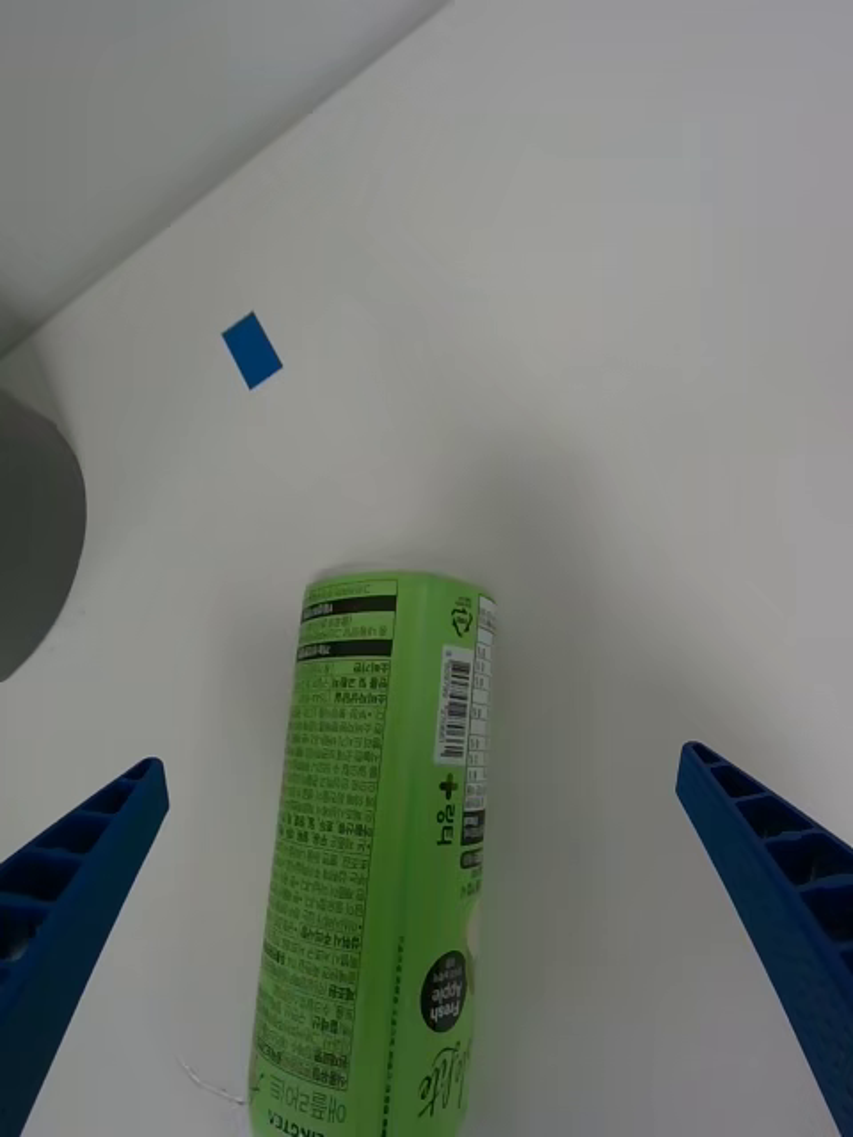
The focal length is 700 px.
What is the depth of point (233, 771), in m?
0.27
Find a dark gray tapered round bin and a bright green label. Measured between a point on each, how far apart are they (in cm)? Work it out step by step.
Dark gray tapered round bin: at (34, 535), depth ≈ 29.5 cm
Bright green label: at (382, 853), depth ≈ 18.6 cm
Difference across the image ≈ 17.9 cm
Depth difference = 29.5 - 18.6 = 10.9 cm
Total distance = sqrt(difference across the image^2 + depth difference^2) = sqrt(17.9^2 + 10.9^2) = 21.0 cm
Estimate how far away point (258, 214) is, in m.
0.34
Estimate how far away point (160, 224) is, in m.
0.37
